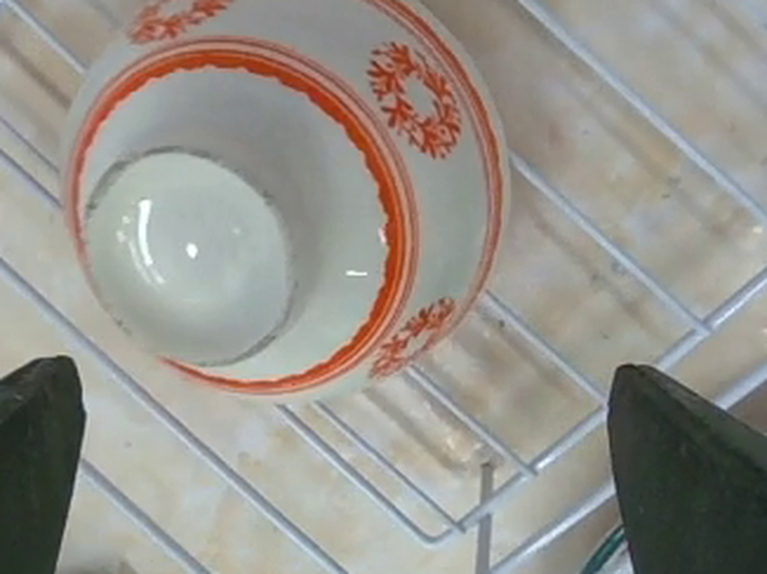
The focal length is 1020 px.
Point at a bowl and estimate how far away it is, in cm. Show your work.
Position in the image: (288, 144)
Endpoints: (124, 30), (448, 332)
Span in the image = √((448 - 124)² + (332 - 30)²) = 443 px
True span ≈ 9.9 cm
Distance from the camera = focal length · true span / span in the image = 1020 · 9.9 / 443 = 22.8 cm
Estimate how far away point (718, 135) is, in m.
0.253
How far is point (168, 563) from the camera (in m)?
0.357
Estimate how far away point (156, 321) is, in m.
0.216
